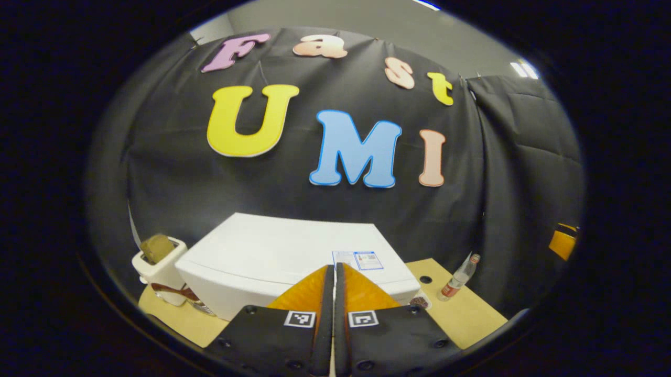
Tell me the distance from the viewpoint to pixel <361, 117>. Around 59.2 cm
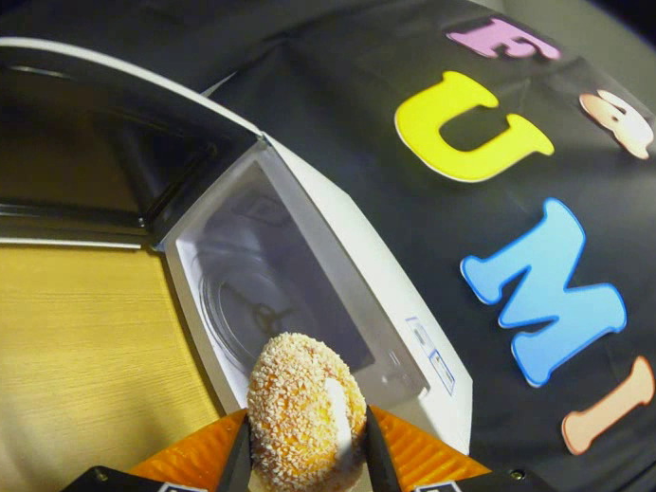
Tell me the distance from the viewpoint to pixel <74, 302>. Around 22.4 cm
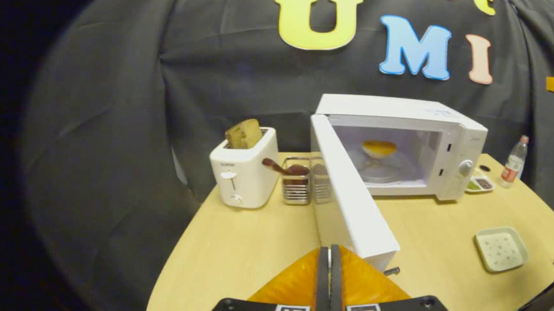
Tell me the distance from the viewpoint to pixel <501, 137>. Around 60.3 cm
